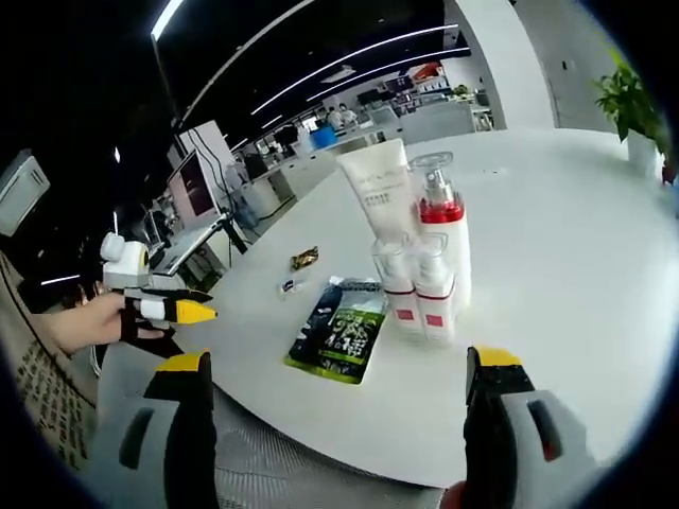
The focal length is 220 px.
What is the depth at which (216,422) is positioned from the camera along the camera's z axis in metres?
0.202

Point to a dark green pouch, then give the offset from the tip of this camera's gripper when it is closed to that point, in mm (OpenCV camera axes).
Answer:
(340, 329), offset (-9, 39, 137)

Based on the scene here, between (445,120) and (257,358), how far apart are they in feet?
4.178

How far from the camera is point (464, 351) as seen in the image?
17.6 centimetres

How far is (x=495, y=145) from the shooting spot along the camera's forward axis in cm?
56.2

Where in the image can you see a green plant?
(631, 101)

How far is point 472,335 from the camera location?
18.5cm

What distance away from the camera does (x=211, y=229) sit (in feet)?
1.884

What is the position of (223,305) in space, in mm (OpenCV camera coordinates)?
(-260, 120, 449)

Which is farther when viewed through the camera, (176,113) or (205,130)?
(205,130)

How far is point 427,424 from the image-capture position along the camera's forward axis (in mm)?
136

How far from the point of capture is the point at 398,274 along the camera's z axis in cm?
16.3

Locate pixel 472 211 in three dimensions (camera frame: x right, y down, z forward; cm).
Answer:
(24.3, -7.5, 34.7)

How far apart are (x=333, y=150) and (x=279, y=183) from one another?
4.122 feet

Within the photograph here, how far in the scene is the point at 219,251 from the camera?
1856 millimetres

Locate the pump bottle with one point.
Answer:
[440,228]

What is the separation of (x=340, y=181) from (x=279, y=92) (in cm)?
458.4

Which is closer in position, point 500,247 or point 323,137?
point 500,247

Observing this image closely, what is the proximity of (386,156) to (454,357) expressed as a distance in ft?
0.634

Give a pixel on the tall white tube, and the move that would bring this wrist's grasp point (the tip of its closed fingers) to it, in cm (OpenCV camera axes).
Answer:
(377,191), offset (2.2, -10.9, 5.8)

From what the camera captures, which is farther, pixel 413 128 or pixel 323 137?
pixel 323 137
